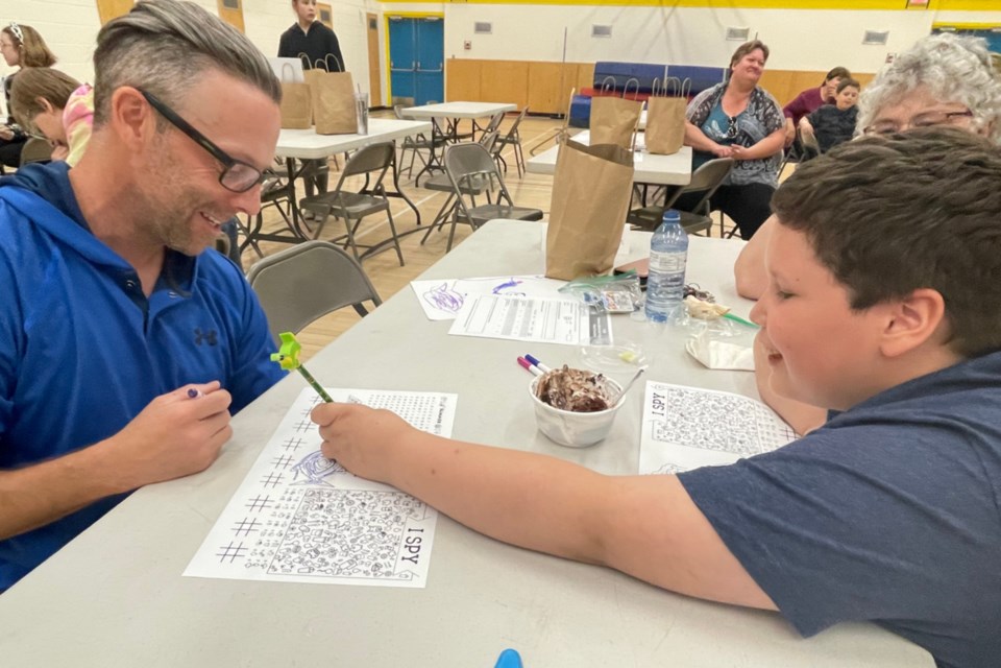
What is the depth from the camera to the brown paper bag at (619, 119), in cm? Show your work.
Opposite edges: (619, 97), (619, 146)
True size across the view ≈ 17.9 cm
Size in pixels = 146 − 97 = 49 px
Focal length ≈ 590 px
Depth = focal length × true size ÷ size in pixels = 590 × 17.9 ÷ 49 = 215.5 cm
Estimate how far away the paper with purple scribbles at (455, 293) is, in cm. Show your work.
Opposite edges: (414, 293), (565, 284)
True size across the view ≈ 37.8 cm
Size in pixels = √((565 − 414)² + (293 − 284)²) = 151 px
Depth = focal length × true size ÷ size in pixels = 590 × 37.8 ÷ 151 = 147.7 cm
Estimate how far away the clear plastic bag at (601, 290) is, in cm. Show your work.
Opposite edges: (559, 291), (640, 282)
True size across the view ≈ 20.4 cm
Size in pixels = √((640 − 559)² + (291 − 282)²) = 81 px
Depth = focal length × true size ÷ size in pixels = 590 × 20.4 ÷ 81 = 148.6 cm
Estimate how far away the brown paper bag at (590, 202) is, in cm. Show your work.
Opposite edges: (598, 145), (582, 277)
True size across the view ≈ 34.7 cm
Size in pixels = √((598 − 582)² + (277 − 145)²) = 133 px
Depth = focal length × true size ÷ size in pixels = 590 × 34.7 ÷ 133 = 153.9 cm
